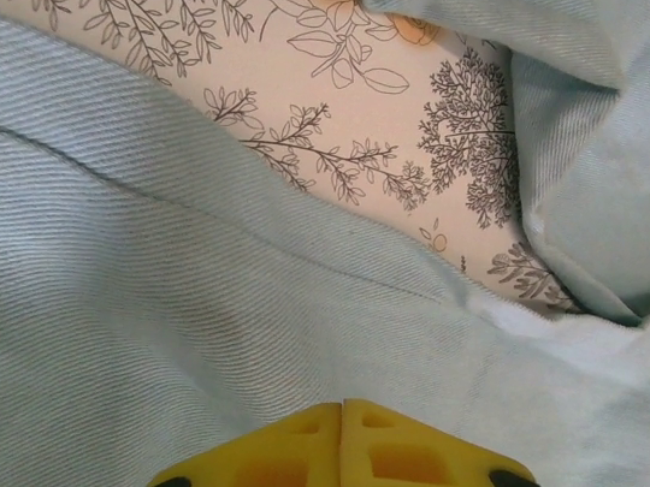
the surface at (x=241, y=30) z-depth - 5.4 inches
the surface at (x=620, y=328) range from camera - 9.5 inches
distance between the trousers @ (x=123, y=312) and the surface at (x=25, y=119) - 2.1 inches
